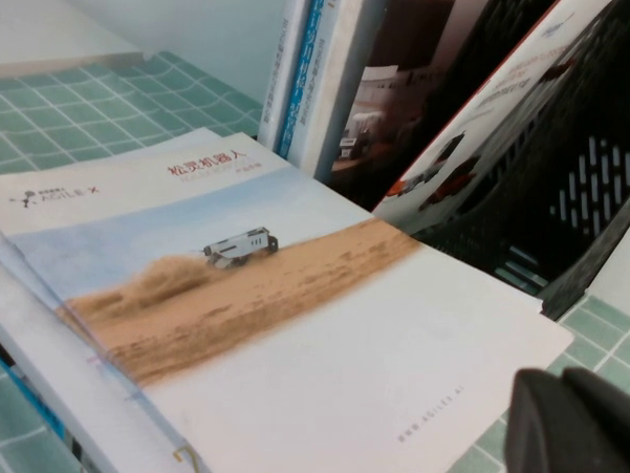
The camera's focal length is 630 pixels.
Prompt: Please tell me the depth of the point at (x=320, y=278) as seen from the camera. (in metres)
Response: That's 0.337m.

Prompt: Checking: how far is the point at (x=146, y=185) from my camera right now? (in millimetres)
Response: About 367mm from the camera.

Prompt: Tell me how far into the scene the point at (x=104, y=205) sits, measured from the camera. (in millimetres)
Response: 343mm from the camera.

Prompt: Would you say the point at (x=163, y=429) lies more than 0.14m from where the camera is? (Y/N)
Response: Y

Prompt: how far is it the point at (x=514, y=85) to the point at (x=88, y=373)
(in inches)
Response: Around 12.1in.

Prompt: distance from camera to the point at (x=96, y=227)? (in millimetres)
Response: 327mm, roughly.

